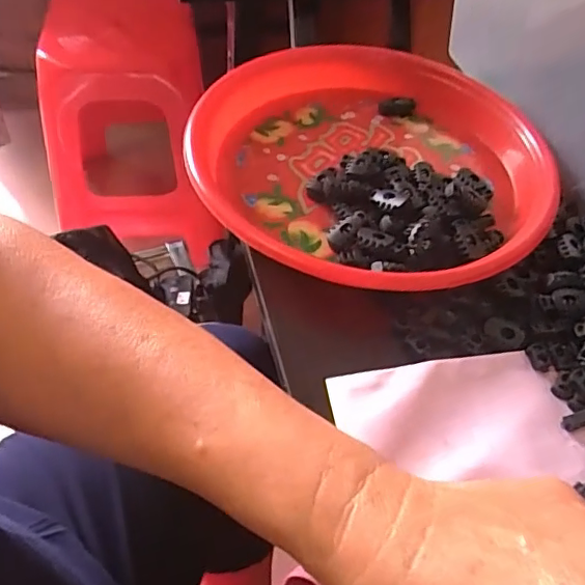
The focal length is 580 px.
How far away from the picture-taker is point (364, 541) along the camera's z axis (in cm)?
20.0

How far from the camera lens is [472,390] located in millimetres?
301

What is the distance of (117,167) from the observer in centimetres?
166.0

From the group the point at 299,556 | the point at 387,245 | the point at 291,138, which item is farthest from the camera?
the point at 291,138

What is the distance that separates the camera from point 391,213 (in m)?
0.354

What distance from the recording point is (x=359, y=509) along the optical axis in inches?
8.13

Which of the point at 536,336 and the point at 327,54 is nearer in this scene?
the point at 536,336

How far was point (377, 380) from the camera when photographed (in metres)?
0.297

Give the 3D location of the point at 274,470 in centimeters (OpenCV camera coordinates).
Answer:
(-0.7, 6.5, 21.3)

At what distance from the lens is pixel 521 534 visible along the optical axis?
0.640 feet

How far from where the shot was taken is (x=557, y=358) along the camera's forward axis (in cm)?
30.9

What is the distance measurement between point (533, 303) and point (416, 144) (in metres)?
0.161

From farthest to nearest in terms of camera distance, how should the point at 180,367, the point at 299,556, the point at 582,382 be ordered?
the point at 582,382 → the point at 180,367 → the point at 299,556

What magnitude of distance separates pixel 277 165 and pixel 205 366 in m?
0.202

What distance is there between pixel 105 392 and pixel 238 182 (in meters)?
0.193

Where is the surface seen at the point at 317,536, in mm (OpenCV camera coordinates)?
(9, 86, 206)

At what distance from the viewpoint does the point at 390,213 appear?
0.354 meters

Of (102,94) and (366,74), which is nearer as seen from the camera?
(366,74)

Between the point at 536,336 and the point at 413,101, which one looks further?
the point at 413,101

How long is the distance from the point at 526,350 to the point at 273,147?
0.217 metres

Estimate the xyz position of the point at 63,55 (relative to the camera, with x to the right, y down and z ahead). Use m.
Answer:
(-0.390, -0.404, 0.994)

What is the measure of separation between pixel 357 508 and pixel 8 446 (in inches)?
13.75

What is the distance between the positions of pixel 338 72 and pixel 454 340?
25.2 centimetres
